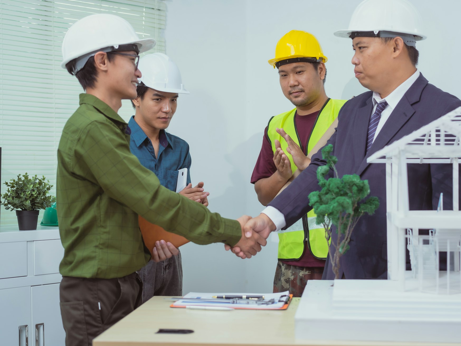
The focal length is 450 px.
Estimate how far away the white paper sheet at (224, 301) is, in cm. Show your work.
Edge pixels: (176, 300), (291, 300)
Physical size: about 38.1 cm
Apparent size = 291 - 176 = 115 px
Distance from the camera = focal length * physical size / apparent size = 450 * 38.1 / 115 = 149.1 cm
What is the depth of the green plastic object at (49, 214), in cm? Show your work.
Edge pixels: (54, 202), (54, 226)
Physical size: about 16.4 cm
Apparent size = 226 - 202 = 24 px
Distance from the camera = focal length * physical size / apparent size = 450 * 16.4 / 24 = 307.5 cm
